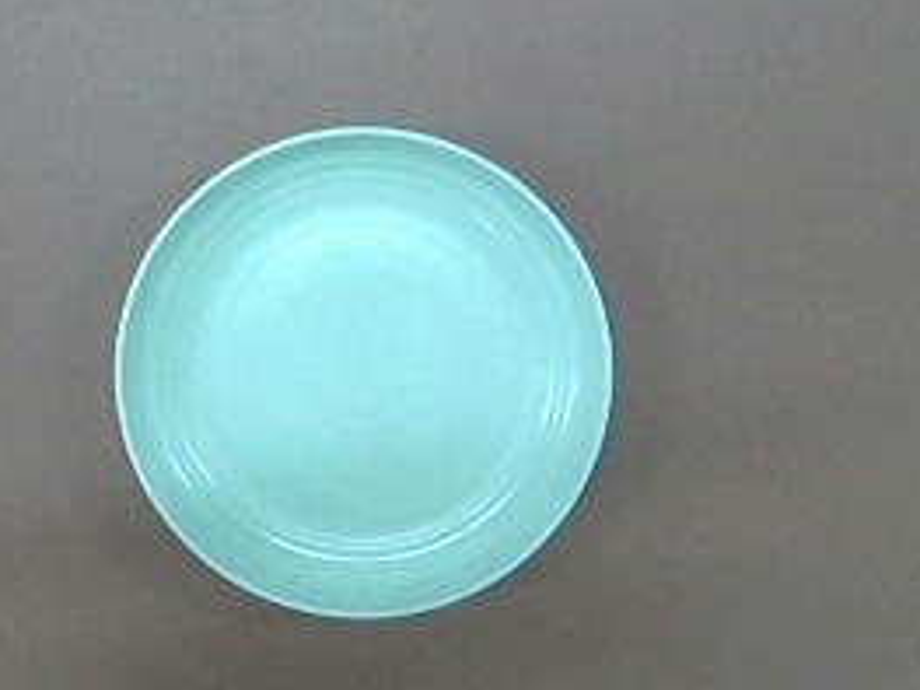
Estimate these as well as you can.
[request] i need the depth for the green plate
[a] 55.9 cm [b] 7.2 cm [c] 28.2 cm [d] 14.2 cm
[reply] a
[request] Does a 10 cm opening suffice to grasp the green plate across its width?
[a] No [b] Yes
[reply] a
